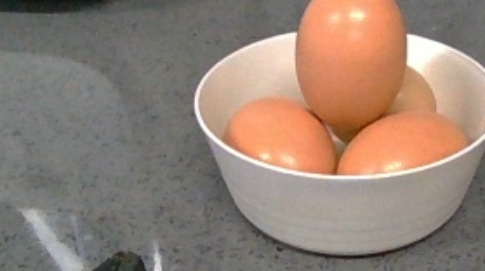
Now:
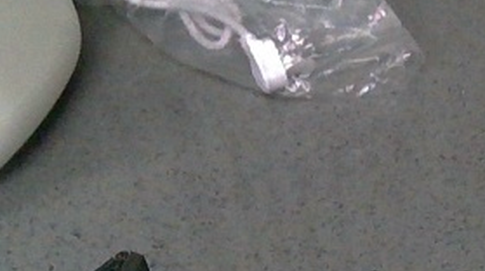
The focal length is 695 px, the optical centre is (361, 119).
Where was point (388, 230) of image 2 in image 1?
[463, 36]
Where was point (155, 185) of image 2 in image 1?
[273, 2]
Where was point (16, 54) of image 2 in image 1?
out of view
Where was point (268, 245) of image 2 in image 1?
hidden
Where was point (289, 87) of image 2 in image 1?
out of view
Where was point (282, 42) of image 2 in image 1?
out of view
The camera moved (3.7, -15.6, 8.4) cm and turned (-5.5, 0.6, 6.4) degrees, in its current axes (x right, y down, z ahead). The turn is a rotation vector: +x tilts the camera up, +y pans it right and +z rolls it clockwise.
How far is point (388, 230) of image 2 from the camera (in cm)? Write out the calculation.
In image 1: (463, 36)
Lens distortion: small
With the camera's turn undone = (463, 36) rotated by (5.5, -0.6, -6.4) degrees = (443, -43)
Disparity in y = -43 − 230 = -273 px
Pixels from centre = -43 − 119 = -162 px
Depth = (focal length × move down − pixels from centre × move ahead) / disparity = (695 × (-15.6) − (-162) × 8.4) / (-273) = (-10842 − (-1360.8)) / (-273) = -9481.2 / (-273) = 34.7 cm
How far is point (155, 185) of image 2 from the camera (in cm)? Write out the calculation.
In image 1: (273, 2)
Lens distortion: small
With the camera's turn undone = (273, 2) rotated by (5.5, -0.6, -6.4) degrees = (247, -57)
Disparity in y = -57 − 185 = -242 px
Pixels from centre = -57 − 119 = -176 px
Depth = (focal length × move down − pixels from centre × move ahead) / disparity = (695 × (-15.6) − (-176) × 8.4) / (-242) = (-10842 − (-1478.4)) / (-242) = -9363.6 / (-242) = 38.7 cm
